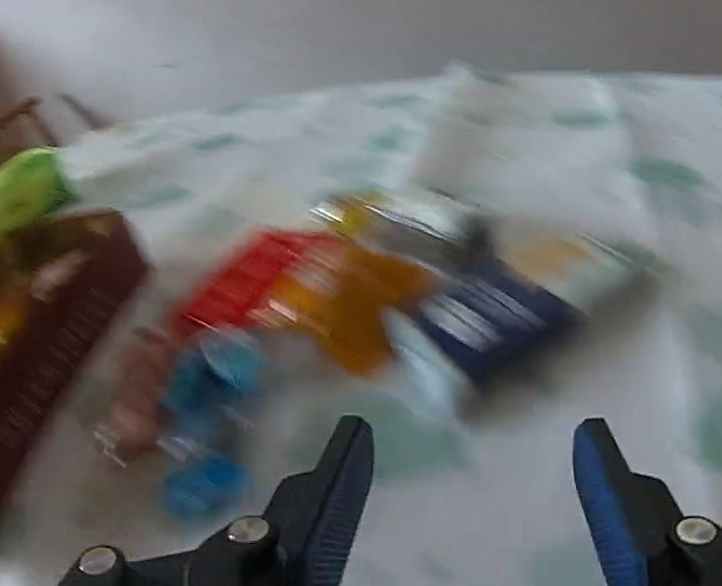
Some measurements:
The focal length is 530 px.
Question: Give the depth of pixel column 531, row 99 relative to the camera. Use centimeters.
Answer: 47.5 cm.

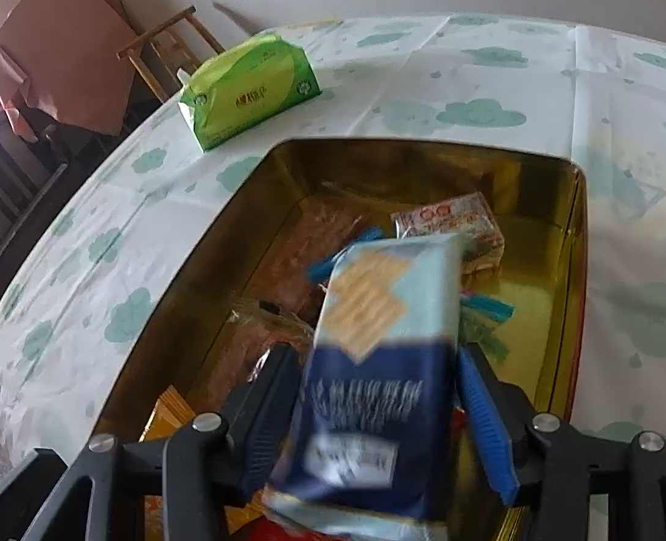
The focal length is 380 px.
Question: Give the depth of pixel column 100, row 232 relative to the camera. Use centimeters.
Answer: 33.9 cm.

